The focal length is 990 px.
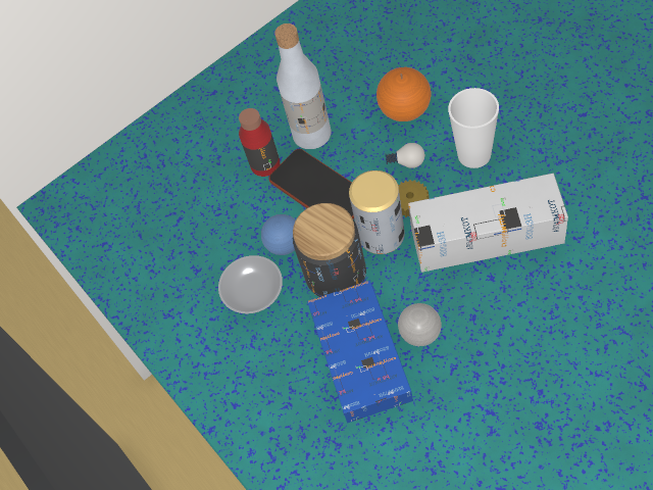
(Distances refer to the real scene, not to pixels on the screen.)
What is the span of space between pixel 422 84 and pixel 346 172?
171 millimetres

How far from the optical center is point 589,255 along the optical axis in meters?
1.35

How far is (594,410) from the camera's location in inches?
49.13

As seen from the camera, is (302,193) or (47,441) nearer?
(47,441)

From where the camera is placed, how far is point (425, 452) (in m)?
1.25

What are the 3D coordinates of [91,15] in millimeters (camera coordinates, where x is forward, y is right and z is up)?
(1514, -363, 353)

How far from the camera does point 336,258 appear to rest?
4.201 feet

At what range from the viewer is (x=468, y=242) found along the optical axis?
1326 millimetres

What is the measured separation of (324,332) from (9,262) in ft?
4.88

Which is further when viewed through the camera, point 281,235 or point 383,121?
point 383,121

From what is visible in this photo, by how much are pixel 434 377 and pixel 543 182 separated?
30.2 centimetres

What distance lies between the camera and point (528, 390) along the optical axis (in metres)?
1.27

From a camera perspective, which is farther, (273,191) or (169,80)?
(169,80)

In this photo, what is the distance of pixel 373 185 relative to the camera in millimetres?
1315

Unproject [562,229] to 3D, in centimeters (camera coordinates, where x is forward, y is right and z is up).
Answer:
(133.4, 31.7, 2.1)

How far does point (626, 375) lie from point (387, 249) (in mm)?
358

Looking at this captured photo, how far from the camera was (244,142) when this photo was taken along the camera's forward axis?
1428 millimetres
